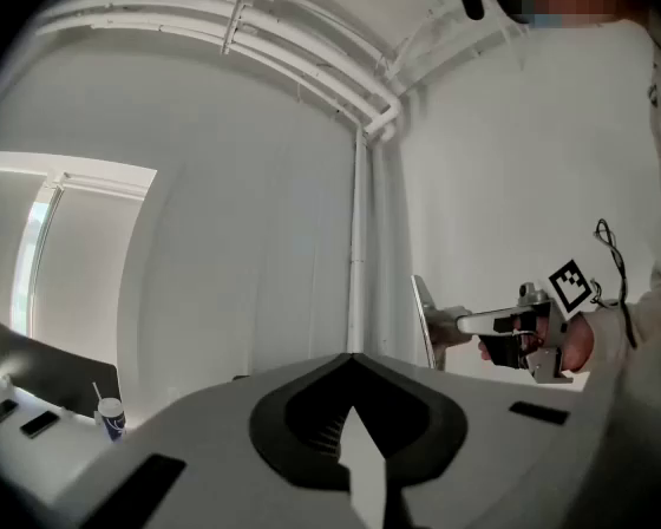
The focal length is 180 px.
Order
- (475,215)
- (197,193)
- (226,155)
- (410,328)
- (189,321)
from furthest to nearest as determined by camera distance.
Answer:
(410,328)
(475,215)
(226,155)
(197,193)
(189,321)

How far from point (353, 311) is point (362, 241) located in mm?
416

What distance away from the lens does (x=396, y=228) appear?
132.2 cm

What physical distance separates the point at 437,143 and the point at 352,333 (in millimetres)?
1642

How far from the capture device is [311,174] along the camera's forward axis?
103.8cm

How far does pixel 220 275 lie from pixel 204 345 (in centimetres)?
29.3

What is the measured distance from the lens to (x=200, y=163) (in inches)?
27.42

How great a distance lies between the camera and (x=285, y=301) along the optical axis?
84.1 centimetres

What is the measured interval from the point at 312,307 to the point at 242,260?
1.345 feet

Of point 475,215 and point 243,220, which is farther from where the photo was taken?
point 475,215

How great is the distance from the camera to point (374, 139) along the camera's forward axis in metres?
1.40

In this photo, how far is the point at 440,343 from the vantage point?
8.21 inches

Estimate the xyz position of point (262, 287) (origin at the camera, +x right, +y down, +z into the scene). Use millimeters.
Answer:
(-311, 103, 794)

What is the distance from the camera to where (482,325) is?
17.8 cm

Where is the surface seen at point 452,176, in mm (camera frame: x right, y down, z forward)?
(885, -667, 1066)

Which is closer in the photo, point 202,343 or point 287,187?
point 202,343

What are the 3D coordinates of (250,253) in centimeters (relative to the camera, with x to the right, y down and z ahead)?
(-36.4, -5.2, 78.9)

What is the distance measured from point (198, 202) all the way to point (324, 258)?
673mm

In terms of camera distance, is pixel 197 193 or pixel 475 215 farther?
pixel 475 215

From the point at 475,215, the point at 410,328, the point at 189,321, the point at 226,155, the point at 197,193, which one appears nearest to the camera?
the point at 189,321

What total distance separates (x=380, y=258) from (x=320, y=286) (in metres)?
0.46

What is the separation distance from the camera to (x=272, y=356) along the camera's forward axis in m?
0.76

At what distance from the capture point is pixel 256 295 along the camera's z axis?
0.77 metres
